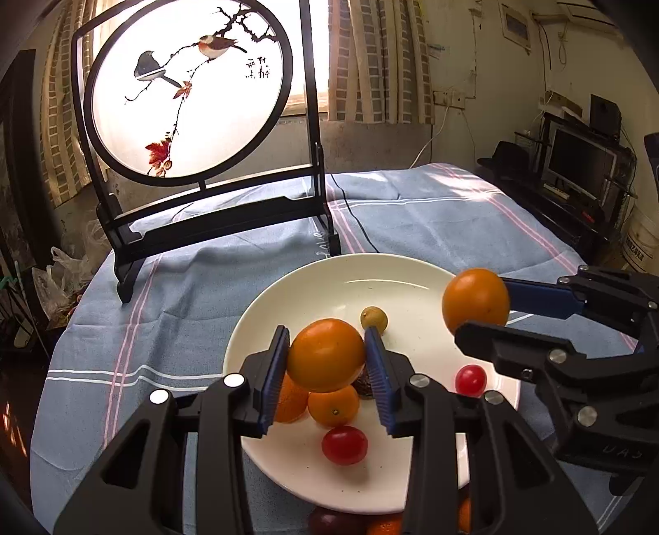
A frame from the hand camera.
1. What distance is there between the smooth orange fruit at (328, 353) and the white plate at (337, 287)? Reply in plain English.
I get 174 millimeters.
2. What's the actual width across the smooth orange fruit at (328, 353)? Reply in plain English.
It measures about 33 millimeters.
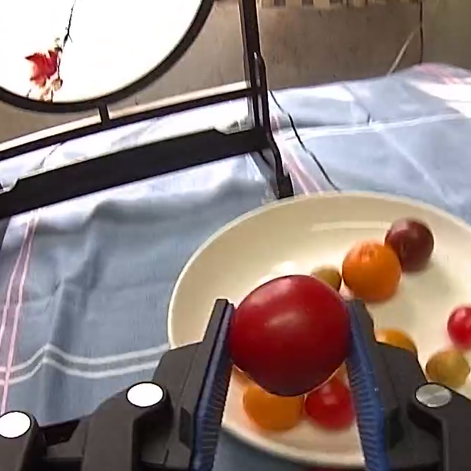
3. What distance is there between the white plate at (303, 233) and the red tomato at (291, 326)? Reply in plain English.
I get 287 millimeters.
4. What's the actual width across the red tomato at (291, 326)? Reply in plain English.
It measures about 29 millimeters.
